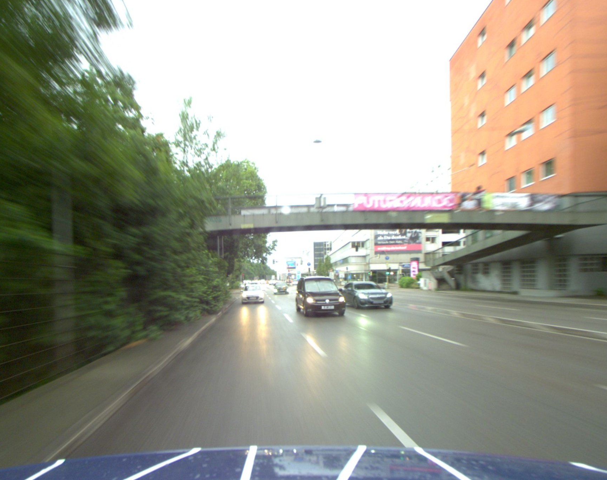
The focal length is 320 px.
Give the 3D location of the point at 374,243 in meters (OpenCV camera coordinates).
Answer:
(15.06, 1.16, 75.78)

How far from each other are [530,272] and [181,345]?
31199mm

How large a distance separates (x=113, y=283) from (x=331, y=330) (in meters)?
7.27

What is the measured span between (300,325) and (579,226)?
20226 millimetres

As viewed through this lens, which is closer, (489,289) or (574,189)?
(574,189)

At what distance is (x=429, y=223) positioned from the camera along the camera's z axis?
1974 centimetres

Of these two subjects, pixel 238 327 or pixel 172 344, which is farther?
pixel 238 327

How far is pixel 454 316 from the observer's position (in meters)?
13.7

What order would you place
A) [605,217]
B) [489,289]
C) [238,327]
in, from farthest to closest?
[489,289]
[605,217]
[238,327]

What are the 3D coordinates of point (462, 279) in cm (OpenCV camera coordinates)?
(1817, 496, 4085)

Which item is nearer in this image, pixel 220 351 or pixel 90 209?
pixel 90 209

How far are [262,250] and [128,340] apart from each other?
61.1 meters

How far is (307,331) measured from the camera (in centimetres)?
1065

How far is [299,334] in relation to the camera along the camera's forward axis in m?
9.81

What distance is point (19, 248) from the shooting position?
339 cm

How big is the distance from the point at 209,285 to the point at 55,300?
1071 centimetres

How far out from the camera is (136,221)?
21.4ft

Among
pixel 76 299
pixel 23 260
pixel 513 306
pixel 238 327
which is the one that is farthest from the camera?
pixel 513 306

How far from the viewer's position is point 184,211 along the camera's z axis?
9582 millimetres

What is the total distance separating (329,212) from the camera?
70.2 feet

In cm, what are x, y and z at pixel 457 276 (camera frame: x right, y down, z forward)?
(1813, 474, 4224)

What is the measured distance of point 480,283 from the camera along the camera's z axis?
37229 millimetres

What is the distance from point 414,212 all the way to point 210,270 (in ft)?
38.9
